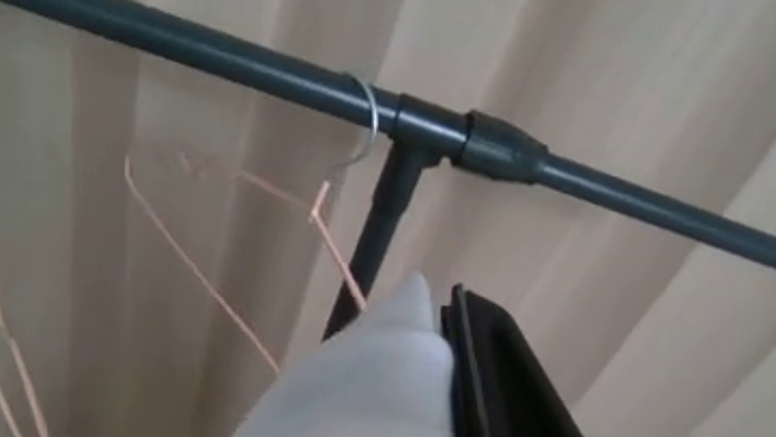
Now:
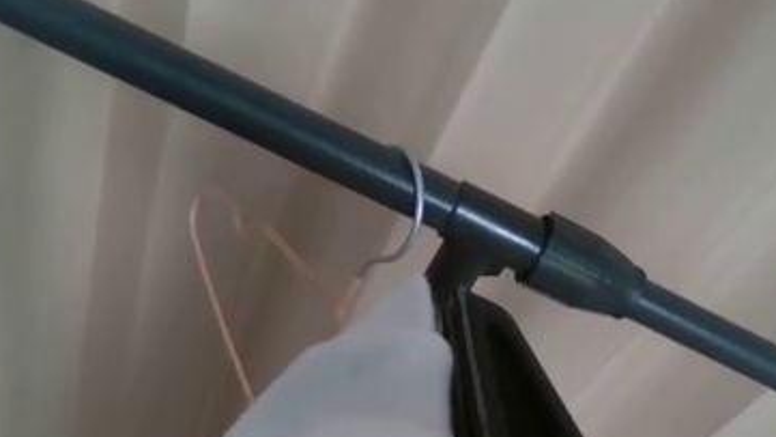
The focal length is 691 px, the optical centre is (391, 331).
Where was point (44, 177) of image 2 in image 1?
[24, 162]
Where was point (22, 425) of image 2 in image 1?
[26, 407]
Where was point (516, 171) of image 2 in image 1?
[447, 97]
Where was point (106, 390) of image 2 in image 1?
[103, 360]
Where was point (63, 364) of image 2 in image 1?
[59, 342]
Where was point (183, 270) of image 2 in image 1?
[163, 231]
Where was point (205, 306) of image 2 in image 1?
[186, 263]
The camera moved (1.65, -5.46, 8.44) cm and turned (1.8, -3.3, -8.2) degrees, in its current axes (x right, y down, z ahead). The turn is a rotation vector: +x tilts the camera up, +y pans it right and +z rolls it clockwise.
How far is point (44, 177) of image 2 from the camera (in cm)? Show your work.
In image 1: (24, 162)
Lens distortion: small
With the camera's turn undone = (24, 162) rotated by (-1.8, 3.3, 8.2) degrees = (101, 143)
Disparity in x = 101 − 44 = 57 px
Pixels from centre = 101 − 391 = -290 px
Depth = (focal length × move right − pixels from centre × move ahead) ÷ disparity = (691 × 1.65 − (-290) × 8.44) ÷ 57 = (1140.15 − (-2447.6)) ÷ 57 = 3587.75 ÷ 57 = 62.9 cm
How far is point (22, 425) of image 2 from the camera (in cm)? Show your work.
In image 1: (26, 407)
Lens distortion: small
With the camera's turn undone = (26, 407) rotated by (-1.8, 3.3, 8.2) degrees = (66, 378)
Disparity in y = 378 − 425 = -47 px
Pixels from centre = 378 − 331 = 47 px
Depth = (focal length × move down − pixels from centre × move ahead) ÷ disparity = (691 × (-5.46) − 47 × 8.44) ÷ (-47) = (-3772.86 − 396.68) ÷ (-47) = -4169.54 ÷ (-47) = 88.7 cm
